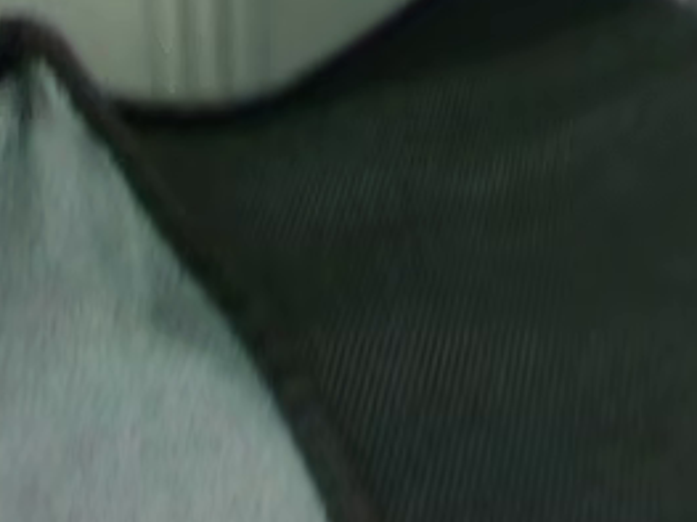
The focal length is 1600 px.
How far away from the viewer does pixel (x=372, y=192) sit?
~39.0 cm
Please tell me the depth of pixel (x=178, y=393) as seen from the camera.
~32.3 cm
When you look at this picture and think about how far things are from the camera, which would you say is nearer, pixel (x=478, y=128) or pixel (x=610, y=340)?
pixel (x=610, y=340)
